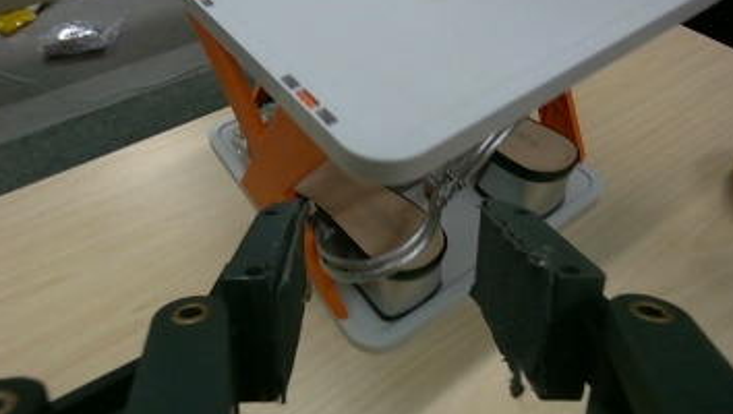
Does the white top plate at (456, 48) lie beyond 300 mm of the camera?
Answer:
no
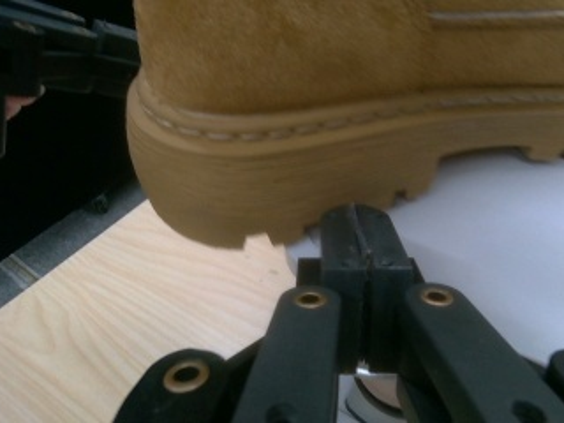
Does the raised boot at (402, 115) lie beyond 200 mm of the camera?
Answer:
no
